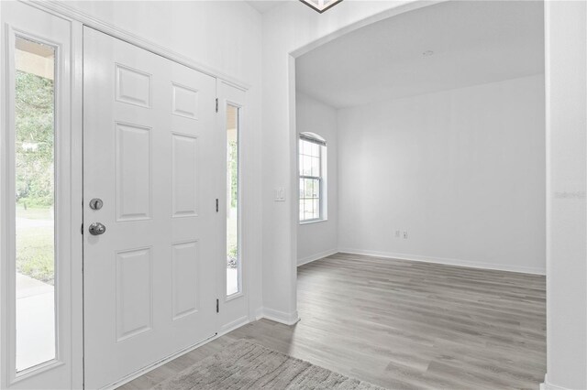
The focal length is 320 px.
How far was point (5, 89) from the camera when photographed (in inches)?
61.4

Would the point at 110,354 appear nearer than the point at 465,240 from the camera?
Yes

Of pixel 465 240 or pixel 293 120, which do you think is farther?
pixel 465 240

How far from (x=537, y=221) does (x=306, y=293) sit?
3.65m

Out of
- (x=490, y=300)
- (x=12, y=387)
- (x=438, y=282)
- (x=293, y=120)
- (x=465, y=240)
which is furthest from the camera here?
(x=465, y=240)

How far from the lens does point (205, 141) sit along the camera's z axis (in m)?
2.58

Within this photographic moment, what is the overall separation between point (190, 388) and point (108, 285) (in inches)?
31.6

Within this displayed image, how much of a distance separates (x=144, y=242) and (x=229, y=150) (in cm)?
108

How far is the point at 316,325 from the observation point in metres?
2.92

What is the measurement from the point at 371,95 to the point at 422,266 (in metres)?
3.05

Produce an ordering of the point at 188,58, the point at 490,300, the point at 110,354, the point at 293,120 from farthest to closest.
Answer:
1. the point at 490,300
2. the point at 293,120
3. the point at 188,58
4. the point at 110,354

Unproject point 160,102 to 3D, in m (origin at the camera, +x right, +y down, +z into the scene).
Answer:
(-0.93, -0.66, 2.26)

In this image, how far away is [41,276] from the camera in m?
1.71

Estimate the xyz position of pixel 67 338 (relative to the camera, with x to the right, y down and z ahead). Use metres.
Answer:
(-1.25, 0.79, 1.76)

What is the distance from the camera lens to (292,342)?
2572mm

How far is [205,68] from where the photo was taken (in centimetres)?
258

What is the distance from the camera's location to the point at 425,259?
18.4ft

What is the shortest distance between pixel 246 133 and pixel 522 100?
4.38 m

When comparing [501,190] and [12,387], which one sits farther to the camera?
[501,190]

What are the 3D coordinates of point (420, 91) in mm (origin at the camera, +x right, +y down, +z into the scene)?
(2141, -1754, 5398)

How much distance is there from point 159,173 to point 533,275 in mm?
5225

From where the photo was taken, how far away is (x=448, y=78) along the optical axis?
15.8 ft

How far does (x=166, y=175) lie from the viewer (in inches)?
90.1
